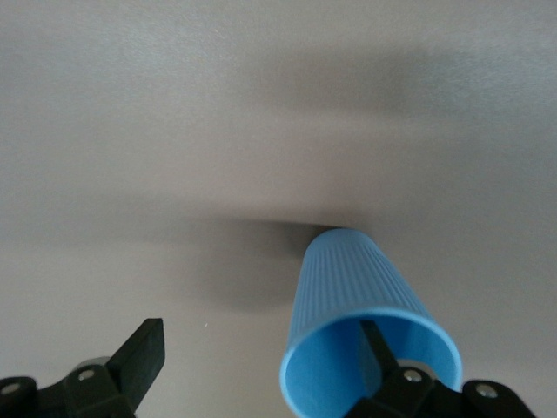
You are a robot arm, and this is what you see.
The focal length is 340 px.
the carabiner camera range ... Carabiner not visible.
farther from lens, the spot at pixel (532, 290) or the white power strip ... Not in view.
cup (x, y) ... (358, 287)
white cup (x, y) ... Not visible.
